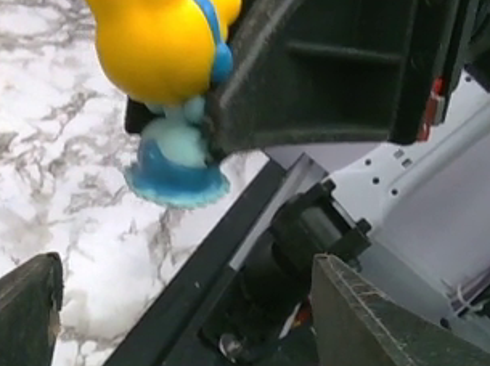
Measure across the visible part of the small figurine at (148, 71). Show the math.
True span: about 2.6 cm
Edge pixels: (101, 68), (228, 78)
Span in the image = sqrt((228 - 101)^2 + (78 - 68)^2) = 127 px
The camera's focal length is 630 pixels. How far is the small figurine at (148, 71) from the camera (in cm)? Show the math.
Depth = focal length * true span / span in the image = 630 * 2.6 / 127 = 12.9 cm
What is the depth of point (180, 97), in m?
0.13
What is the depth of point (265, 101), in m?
0.15
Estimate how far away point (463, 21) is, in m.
0.19
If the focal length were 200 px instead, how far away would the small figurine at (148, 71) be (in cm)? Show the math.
Depth = focal length * true span / span in the image = 200 * 2.6 / 127 = 4.1 cm
